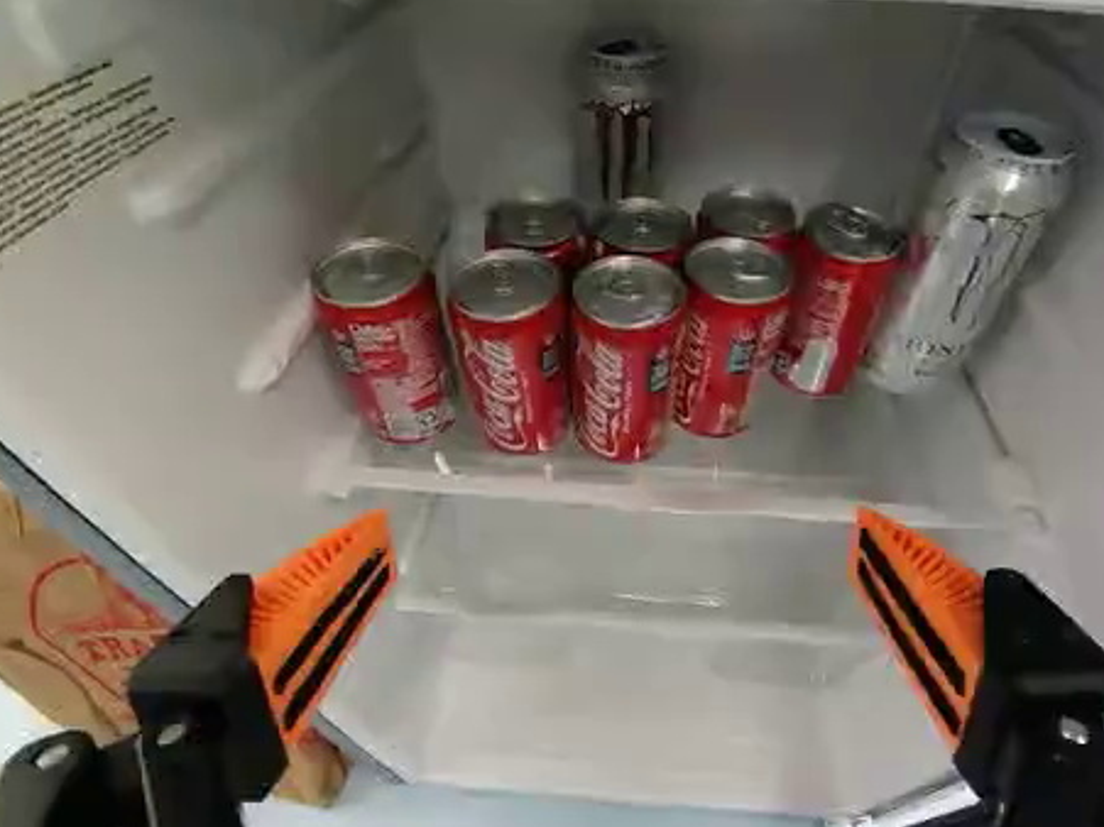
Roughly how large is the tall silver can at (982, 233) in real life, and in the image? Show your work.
True size ~ 15.3 cm
Endpoints: (924, 387), (1027, 115)
Size in the image = sqrt((1027 - 924)**2 + (387 - 115)**2) = 291 px
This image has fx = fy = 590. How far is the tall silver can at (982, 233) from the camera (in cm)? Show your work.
Distance from the camera = focal length * true size / size in the image = 590 * 15.3 / 291 = 31.0 cm
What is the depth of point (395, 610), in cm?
45.0
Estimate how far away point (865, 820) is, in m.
0.506
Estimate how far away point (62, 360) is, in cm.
17.4
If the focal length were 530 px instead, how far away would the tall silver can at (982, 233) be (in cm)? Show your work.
Distance from the camera = focal length * true size / size in the image = 530 * 15.3 / 291 = 27.9 cm
